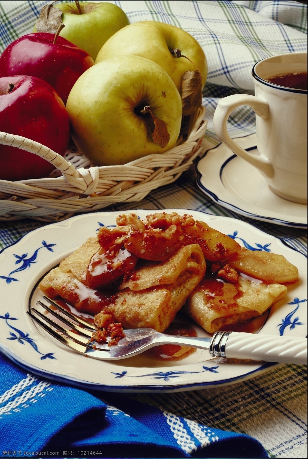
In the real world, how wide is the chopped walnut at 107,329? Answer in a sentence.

A grasp on the chopped walnut at 107,329 requires a jaw opening of about 0.9 in.

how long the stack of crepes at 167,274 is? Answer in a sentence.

At its longest, the stack of crepes at 167,274 measures roughly 6.4 in.

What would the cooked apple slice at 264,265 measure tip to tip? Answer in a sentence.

Along its longest axis, the cooked apple slice at 264,265 measures 1.8 in.

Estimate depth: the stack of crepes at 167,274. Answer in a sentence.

Along the camera's viewing axis, the stack of crepes at 167,274 is 17.6 in out.

